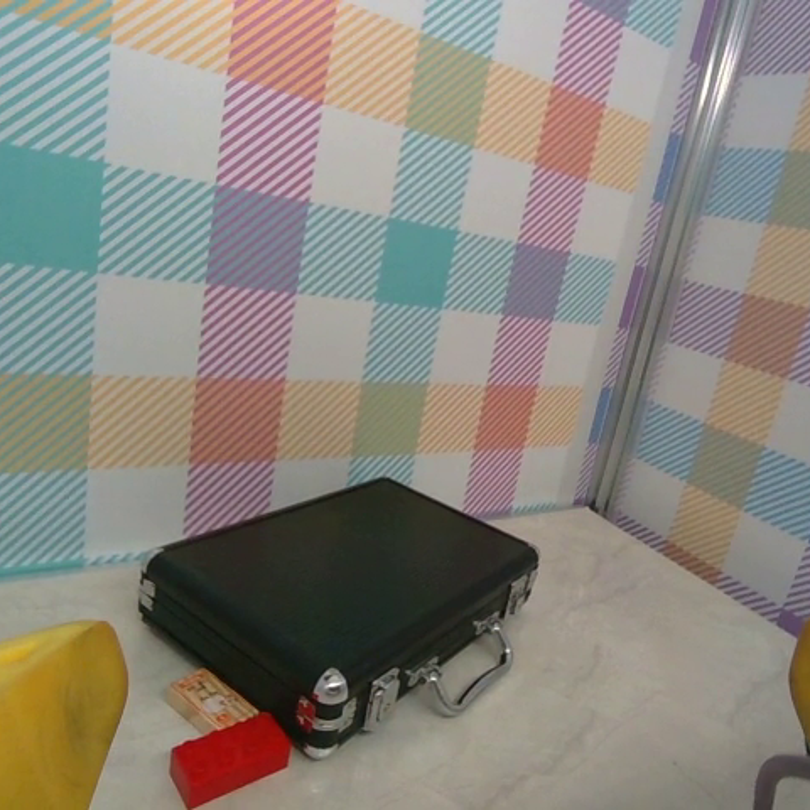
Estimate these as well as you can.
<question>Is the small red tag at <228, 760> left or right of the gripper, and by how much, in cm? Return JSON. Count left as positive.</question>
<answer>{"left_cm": 13.3}</answer>
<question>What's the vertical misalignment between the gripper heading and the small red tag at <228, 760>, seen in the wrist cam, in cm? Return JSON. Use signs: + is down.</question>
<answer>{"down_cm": 28.9}</answer>
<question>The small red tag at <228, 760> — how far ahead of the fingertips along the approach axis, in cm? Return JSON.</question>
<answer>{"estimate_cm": 19.2}</answer>
